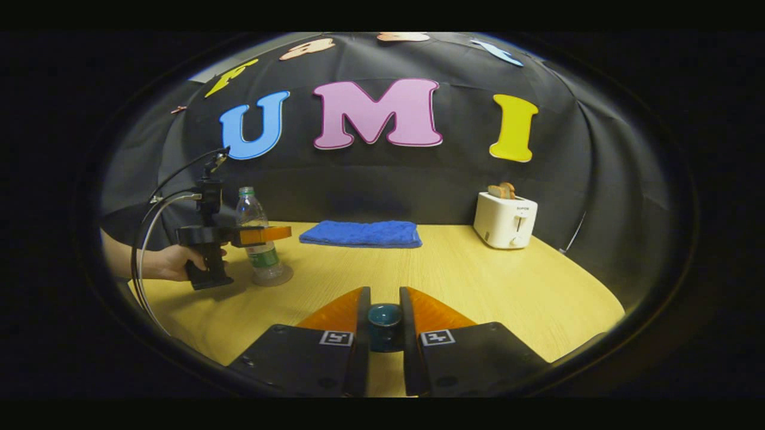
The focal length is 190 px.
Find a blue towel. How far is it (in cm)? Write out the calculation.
Location: (389, 233)
Opposite edges: (302, 233), (418, 234)
Size in the image = sqrt((418 - 302)^2 + (234 - 233)^2) = 116 px
Real size: about 37.2 cm
Depth = focal length * real size / size in the image = 190 * 37.2 / 116 = 60.9 cm
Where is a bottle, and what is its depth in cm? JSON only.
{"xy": [251, 215], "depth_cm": 28.0}
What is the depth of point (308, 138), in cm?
55.5
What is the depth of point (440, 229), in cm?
65.6
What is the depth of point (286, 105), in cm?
50.4
